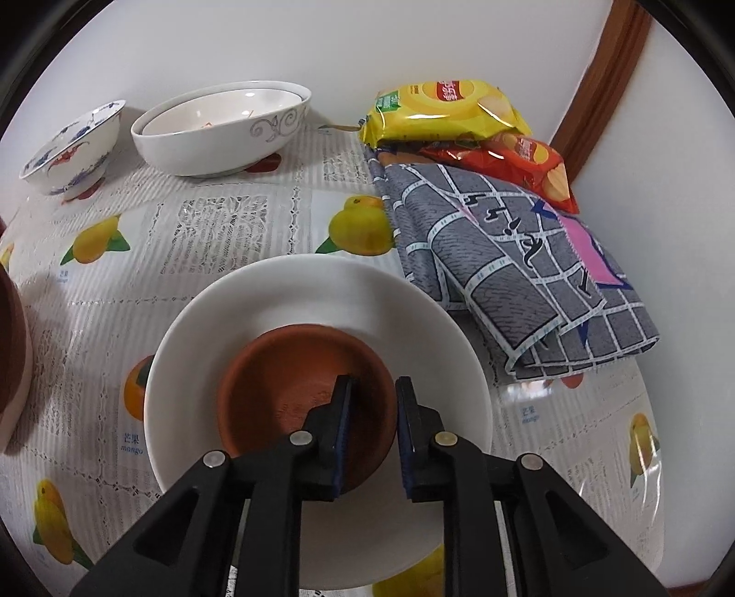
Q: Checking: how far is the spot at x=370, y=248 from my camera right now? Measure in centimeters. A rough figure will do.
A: Around 21 cm.
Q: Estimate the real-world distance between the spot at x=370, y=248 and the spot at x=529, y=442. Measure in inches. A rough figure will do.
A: I get 7 in.
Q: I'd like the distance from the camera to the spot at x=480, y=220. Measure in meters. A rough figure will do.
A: 0.20 m from the camera.
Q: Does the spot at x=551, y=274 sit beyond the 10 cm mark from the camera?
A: Yes
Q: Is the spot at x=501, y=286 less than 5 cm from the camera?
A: No
